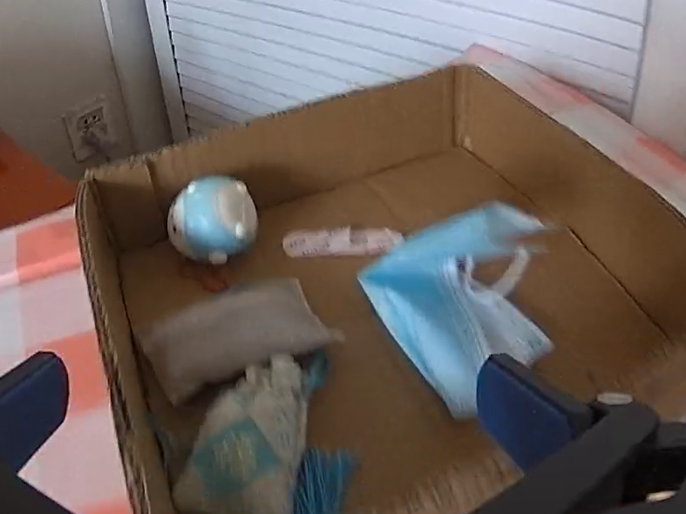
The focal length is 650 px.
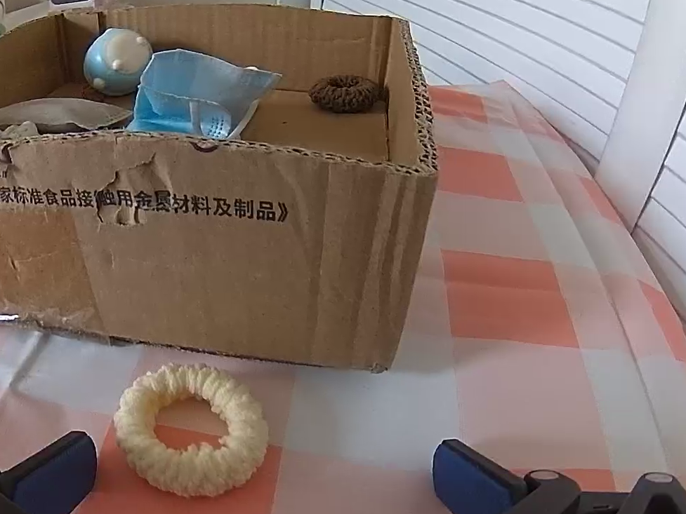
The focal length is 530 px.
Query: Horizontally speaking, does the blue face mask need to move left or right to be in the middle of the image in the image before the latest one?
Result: left
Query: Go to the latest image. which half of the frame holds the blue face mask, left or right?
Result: left
